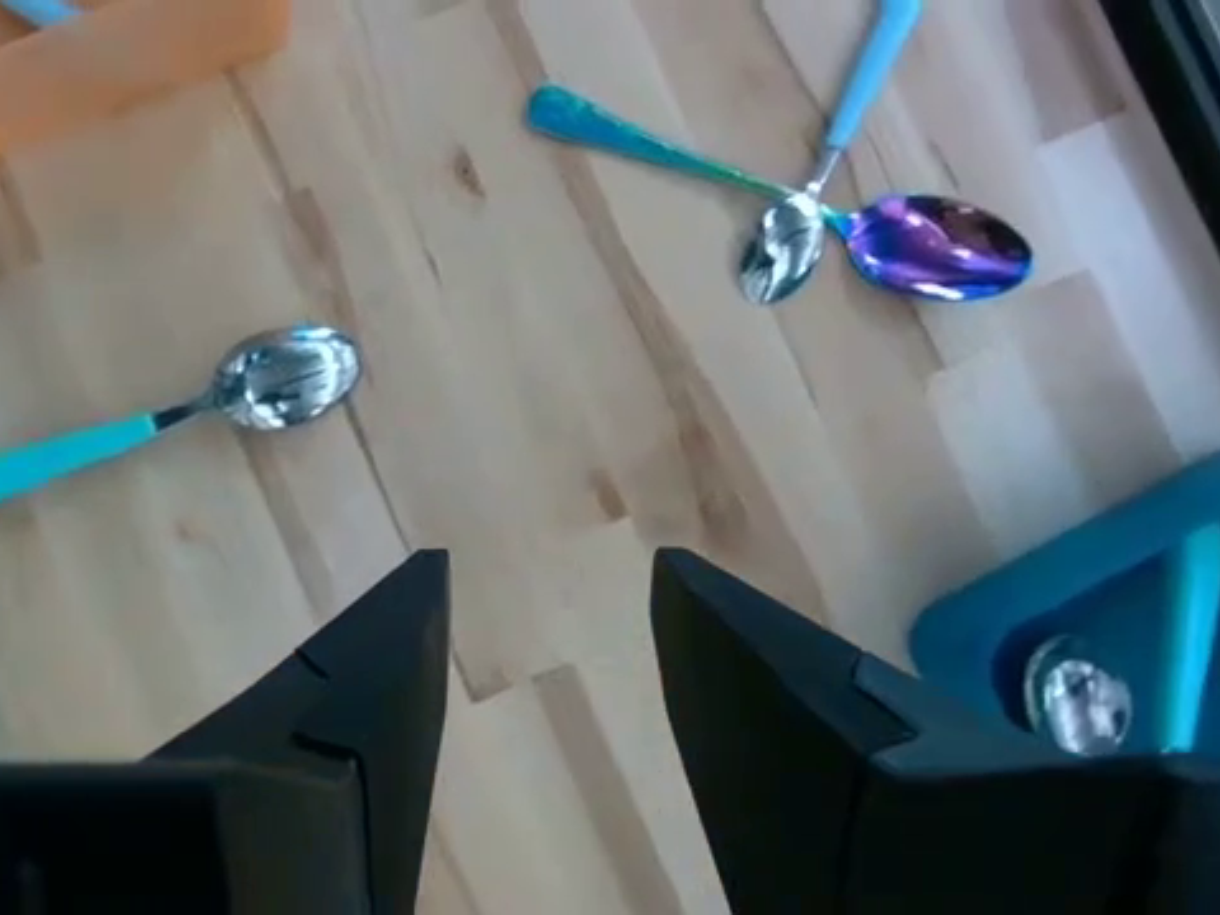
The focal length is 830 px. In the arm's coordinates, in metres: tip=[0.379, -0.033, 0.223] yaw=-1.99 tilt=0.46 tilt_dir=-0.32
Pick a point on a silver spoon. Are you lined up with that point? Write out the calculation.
Silver spoon: pixel (1068, 697)
Spot straight below the gripper: (547, 555)
Gap right in the image ≈ 0.197 m
Gap up in the image ≈ -0.054 m
Image right, in the arm's axes = (cos(yaw), sin(yaw)) = (cos(-1.99), sin(-1.99)) = (-0.407, -0.913)
Image up, in the arm's axes = (-sin(yaw), cos(yaw)) = (0.913, -0.407)
Move = gap right × image right + gap up × image up = 0.197 × (-0.407, -0.913) + (-0.054) × (0.913, -0.407) = (-0.129, -0.158) m
New position = tip + move = (0.379, -0.033) + (-0.129, -0.158) = (0.250, -0.191) m
Distance to move = √((-0.129)² + (-0.158)²) = 0.204 m
Lined up (within 0.02 m)? 0.204 ≥ 0.02, so no
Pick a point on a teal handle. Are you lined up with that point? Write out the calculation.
Teal handle: pixel (44, 471)
Spot straight below the gripper: (547, 555)
Gap right in the image ≈ -0.196 m
Gap up in the image ≈ 0.032 m
Image right, in the arm's axes = (cos(yaw), sin(yaw)) = (cos(-1.99), sin(-1.99)) = (-0.407, -0.913)
Image up, in the arm's axes = (-sin(yaw), cos(yaw)) = (0.913, -0.407)
Move = gap right × image right + gap up × image up = -0.196 × (-0.407, -0.913) + 0.032 × (0.913, -0.407) = (0.109, 0.166) m
New position = tip + move = (0.379, -0.033) + (0.109, 0.166) = (0.488, 0.133) m
Distance to move = √(0.109² + 0.166²) = 0.199 m
Lined up (within 0.02 m)? 0.199 ≥ 0.02, so no
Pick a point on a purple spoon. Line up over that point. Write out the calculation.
Purple spoon: pixel (939, 247)
Spot straight below the gripper: (547, 555)
Gap right in the image ≈ 0.153 m
Gap up in the image ≈ 0.119 m
Image right, in the arm's axes = (cos(yaw), sin(yaw)) = (cos(-1.99), sin(-1.99)) = (-0.407, -0.913)
Image up, in the arm's axes = (-sin(yaw), cos(yaw)) = (0.913, -0.407)
Move = gap right × image right + gap up × image up = 0.153 × (-0.407, -0.913) + 0.119 × (0.913, -0.407) = (0.046, -0.188) m
New position = tip + move = (0.379, -0.033) + (0.046, -0.188) = (0.425, -0.221) m
Distance to move = √(0.046² + (-0.188)²) = 0.194 m
Lined up before moving (within 0.02 m)? 0.194 ≥ 0.02, so no
